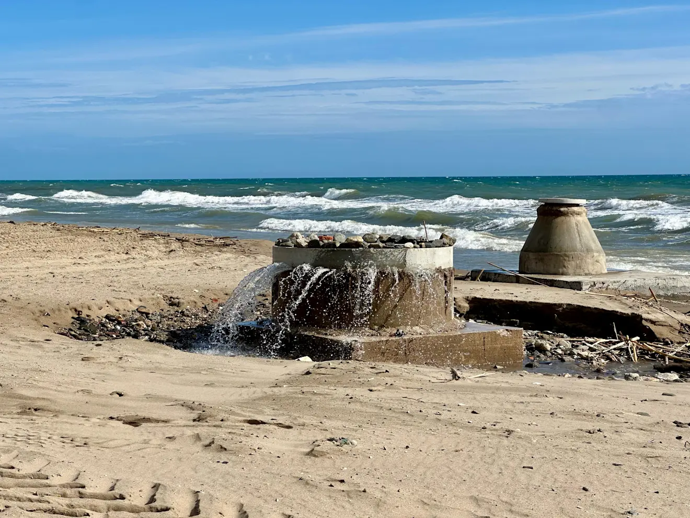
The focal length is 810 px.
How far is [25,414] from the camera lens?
4500 millimetres

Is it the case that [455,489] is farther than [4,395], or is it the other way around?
[4,395]

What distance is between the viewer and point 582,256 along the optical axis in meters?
11.1

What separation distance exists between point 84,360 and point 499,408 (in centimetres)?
314

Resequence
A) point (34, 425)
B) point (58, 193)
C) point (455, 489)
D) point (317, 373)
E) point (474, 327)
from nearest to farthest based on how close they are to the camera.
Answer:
1. point (455, 489)
2. point (34, 425)
3. point (317, 373)
4. point (474, 327)
5. point (58, 193)

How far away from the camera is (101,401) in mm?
4906

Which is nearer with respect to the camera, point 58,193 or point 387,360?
point 387,360

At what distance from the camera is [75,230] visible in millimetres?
16281

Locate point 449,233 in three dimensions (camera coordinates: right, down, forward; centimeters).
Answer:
(282, -70, 2188)

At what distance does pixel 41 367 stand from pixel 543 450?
356 centimetres

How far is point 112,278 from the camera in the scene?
1088 cm

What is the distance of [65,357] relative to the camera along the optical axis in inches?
247

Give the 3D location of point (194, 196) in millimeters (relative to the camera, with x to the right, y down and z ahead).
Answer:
(-9237, -3826, 49594)

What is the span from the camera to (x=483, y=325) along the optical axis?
7.63 meters

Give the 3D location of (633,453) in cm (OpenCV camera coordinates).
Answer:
(149, 101, 418)

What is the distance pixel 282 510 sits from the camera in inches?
129

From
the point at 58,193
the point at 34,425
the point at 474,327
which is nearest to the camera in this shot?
the point at 34,425

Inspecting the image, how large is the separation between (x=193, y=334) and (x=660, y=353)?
4614 mm

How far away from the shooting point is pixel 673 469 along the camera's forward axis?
3.94 meters

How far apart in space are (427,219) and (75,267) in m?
18.4

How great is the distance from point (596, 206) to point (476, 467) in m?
31.9

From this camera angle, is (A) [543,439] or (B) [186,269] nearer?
(A) [543,439]

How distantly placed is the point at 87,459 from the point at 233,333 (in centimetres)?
395
